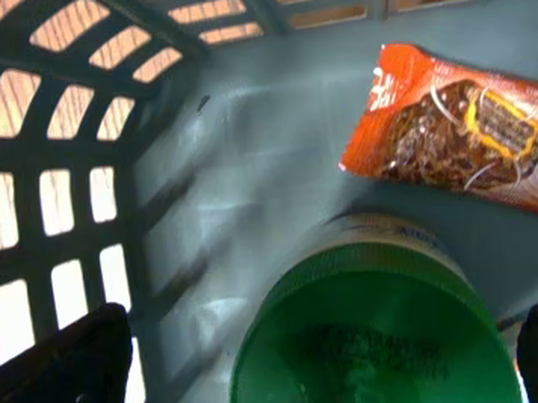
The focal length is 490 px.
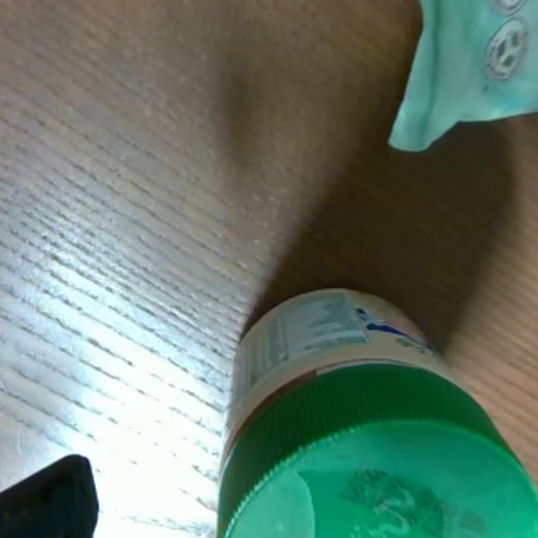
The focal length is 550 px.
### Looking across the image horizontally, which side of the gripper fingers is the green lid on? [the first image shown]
Right.

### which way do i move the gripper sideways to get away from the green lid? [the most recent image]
Left.

